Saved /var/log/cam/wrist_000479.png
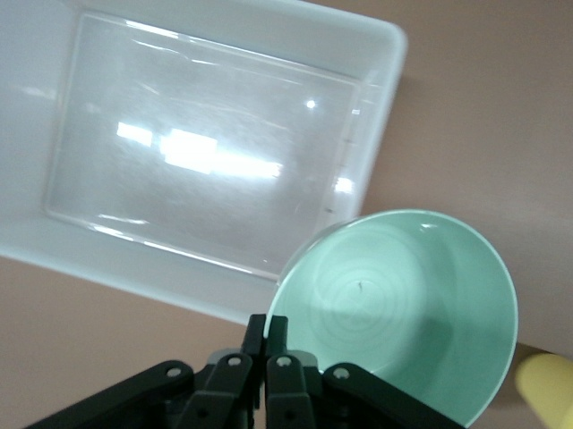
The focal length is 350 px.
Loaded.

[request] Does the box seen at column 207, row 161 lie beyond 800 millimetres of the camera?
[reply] no
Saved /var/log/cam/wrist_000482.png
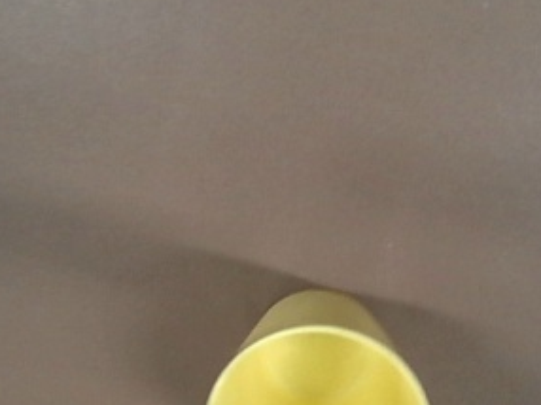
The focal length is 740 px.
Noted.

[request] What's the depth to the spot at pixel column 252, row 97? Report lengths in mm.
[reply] about 304 millimetres
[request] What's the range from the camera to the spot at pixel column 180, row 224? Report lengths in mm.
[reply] about 315 millimetres
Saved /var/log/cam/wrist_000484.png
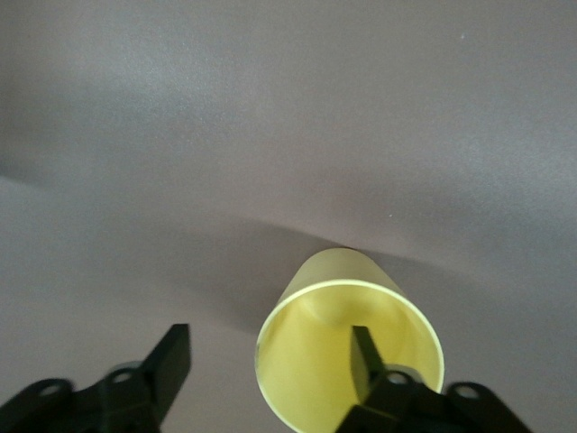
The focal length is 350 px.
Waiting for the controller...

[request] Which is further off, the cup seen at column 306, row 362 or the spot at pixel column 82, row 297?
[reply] the spot at pixel column 82, row 297
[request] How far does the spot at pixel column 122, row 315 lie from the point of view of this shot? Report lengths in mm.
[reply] about 239 millimetres
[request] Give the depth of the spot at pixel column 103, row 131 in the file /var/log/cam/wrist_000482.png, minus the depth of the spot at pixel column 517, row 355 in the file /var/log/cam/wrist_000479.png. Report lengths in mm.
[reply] -49 millimetres
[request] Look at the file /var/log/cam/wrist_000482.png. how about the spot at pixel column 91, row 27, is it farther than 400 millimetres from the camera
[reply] no
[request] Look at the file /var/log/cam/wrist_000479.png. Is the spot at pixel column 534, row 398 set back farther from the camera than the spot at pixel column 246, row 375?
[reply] yes
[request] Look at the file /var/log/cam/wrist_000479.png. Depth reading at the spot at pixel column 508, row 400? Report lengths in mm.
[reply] about 366 millimetres
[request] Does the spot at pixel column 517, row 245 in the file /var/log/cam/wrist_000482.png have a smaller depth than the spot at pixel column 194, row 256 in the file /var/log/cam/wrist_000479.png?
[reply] yes
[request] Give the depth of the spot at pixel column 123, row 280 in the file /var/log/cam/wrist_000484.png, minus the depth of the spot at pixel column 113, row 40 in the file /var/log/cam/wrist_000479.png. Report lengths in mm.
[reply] -114 millimetres
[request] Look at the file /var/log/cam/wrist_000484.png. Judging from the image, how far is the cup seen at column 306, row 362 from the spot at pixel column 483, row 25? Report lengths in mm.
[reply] about 200 millimetres
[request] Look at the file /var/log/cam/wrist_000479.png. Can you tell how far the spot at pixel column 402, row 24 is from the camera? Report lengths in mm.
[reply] about 332 millimetres
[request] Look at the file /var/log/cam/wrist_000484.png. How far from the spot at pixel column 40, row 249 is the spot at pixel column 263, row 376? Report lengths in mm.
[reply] about 187 millimetres
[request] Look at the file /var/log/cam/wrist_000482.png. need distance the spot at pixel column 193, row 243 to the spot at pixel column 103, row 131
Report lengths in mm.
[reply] about 60 millimetres
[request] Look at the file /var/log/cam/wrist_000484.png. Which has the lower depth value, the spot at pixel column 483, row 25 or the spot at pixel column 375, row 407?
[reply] the spot at pixel column 375, row 407
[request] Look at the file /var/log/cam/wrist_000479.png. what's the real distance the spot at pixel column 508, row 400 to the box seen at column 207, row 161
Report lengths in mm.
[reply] about 406 millimetres
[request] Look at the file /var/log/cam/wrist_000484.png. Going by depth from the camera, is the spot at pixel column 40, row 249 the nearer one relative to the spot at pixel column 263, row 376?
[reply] no
